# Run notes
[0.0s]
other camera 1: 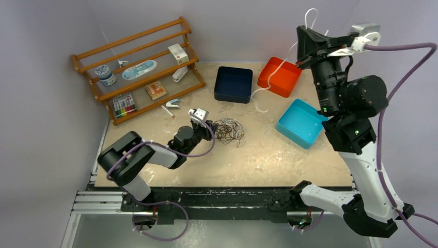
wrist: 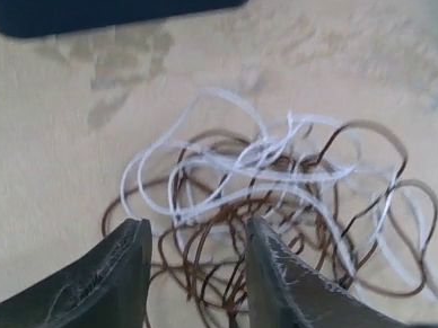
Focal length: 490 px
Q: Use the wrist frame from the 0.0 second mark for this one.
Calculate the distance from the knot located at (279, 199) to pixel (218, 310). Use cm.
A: 7.1 centimetres
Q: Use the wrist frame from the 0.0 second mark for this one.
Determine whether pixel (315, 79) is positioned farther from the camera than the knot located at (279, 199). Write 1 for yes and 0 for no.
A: 1
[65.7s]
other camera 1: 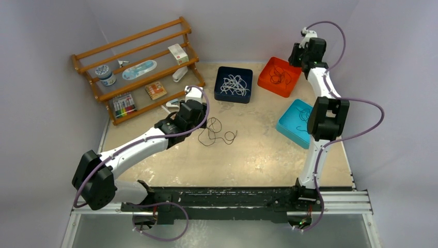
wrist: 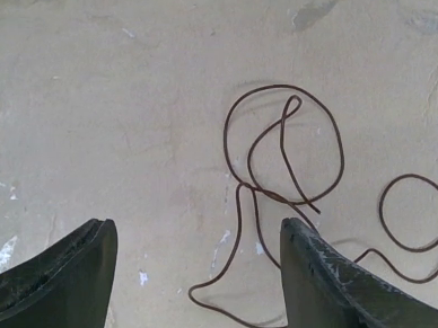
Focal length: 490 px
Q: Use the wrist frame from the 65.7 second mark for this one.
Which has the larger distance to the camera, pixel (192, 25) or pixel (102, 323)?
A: Pixel (192, 25)
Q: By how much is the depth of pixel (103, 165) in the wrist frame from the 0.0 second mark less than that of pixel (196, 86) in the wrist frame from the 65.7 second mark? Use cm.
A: 4.2 centimetres
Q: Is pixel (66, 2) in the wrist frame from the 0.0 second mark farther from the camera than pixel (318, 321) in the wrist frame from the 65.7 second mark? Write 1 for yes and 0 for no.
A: 1
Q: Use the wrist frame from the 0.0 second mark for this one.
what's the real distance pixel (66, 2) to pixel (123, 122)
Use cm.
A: 7.9 centimetres
